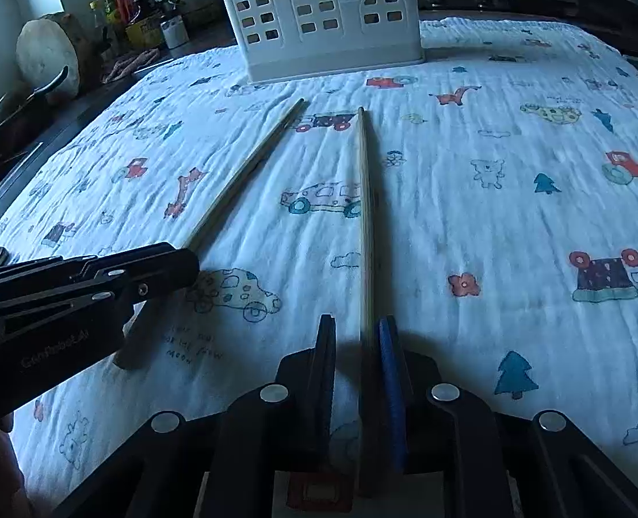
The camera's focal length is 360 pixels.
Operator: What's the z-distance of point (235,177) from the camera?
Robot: About 218 millimetres.
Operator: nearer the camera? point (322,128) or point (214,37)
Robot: Point (322,128).
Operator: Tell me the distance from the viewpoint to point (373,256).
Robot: About 156 millimetres.
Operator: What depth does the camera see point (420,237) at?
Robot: About 158 millimetres.
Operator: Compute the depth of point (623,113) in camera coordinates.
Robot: About 192 millimetres.
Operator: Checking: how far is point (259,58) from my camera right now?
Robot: About 328 millimetres.
